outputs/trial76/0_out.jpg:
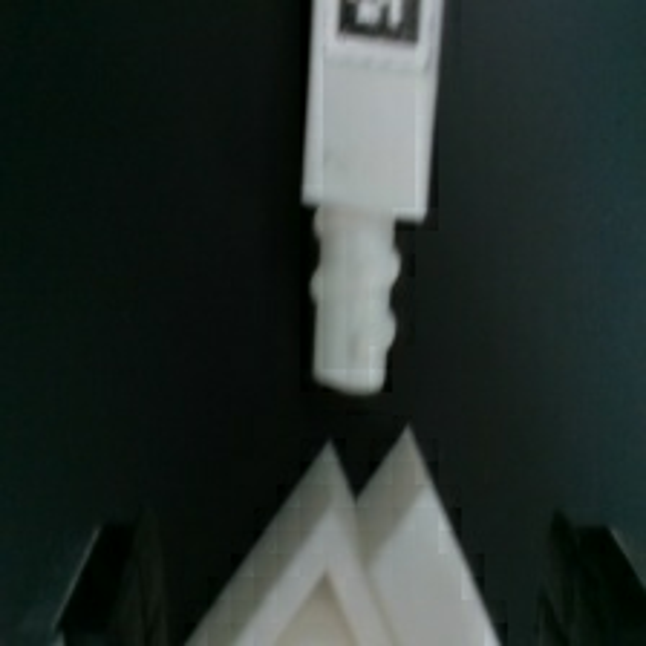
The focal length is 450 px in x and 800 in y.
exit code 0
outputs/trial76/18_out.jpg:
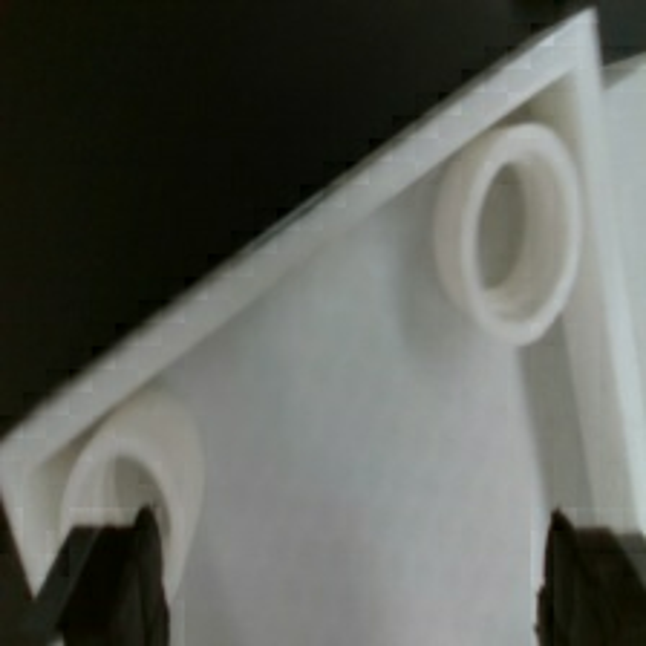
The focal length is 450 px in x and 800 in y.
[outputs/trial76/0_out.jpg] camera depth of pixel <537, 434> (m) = 0.14
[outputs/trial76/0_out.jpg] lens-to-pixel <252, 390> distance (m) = 0.14
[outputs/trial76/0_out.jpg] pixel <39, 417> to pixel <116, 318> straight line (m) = 0.03
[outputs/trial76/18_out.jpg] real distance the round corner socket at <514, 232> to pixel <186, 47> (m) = 0.11
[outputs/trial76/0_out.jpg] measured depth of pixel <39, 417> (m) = 0.14
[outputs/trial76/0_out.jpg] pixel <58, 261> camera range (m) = 0.14
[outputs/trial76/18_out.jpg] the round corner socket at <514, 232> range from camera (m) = 0.15
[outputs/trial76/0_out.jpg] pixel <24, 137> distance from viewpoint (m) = 0.14
